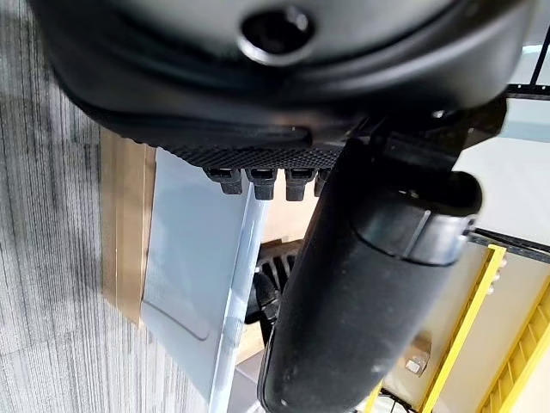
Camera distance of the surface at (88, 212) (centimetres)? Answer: Around 57.9 centimetres
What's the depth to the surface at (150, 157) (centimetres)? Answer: Around 51.4 centimetres
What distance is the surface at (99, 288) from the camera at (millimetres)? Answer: Around 644 millimetres
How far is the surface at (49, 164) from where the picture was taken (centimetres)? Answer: Around 50.6 centimetres
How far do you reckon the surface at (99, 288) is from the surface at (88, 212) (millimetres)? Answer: Around 199 millimetres
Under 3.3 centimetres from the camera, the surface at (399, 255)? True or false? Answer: False
